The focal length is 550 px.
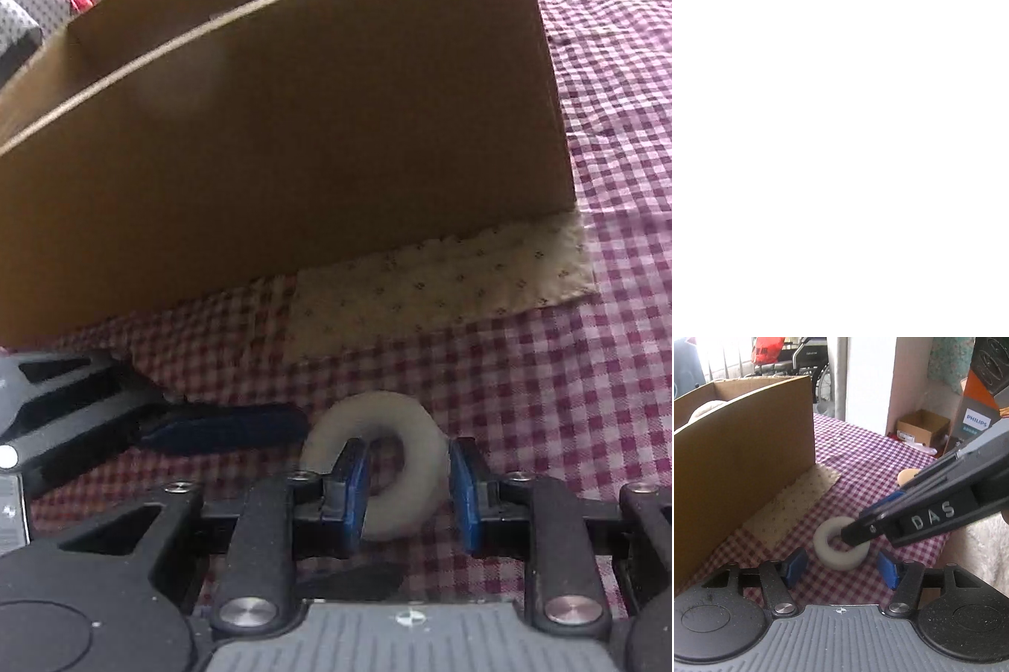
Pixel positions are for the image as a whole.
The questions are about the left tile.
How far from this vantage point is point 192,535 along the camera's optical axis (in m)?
0.085

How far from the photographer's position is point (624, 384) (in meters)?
0.156

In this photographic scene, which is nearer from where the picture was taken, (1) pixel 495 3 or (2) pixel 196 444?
(1) pixel 495 3

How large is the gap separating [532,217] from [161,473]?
182mm

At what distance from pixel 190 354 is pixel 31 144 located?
0.116 metres

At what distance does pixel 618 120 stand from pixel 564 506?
0.202 m

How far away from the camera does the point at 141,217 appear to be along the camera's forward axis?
0.730 ft

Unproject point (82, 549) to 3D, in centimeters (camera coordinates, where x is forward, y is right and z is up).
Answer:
(7.2, -3.8, -3.1)

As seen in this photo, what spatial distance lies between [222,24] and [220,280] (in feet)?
0.422

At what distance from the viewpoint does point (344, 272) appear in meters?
0.232

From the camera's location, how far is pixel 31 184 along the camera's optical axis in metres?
0.209

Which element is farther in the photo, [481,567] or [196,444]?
[196,444]

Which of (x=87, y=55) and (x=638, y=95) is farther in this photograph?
(x=87, y=55)

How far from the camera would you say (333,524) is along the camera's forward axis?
9.3 centimetres

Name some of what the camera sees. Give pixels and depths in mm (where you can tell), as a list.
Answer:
- cardboard box (267,124): 180 mm
- white foam ring (409,466)

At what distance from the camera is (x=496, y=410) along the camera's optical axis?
0.563 ft

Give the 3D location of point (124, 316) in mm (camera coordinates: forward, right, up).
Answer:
(286, -115, 10)

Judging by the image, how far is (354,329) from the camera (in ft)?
0.702
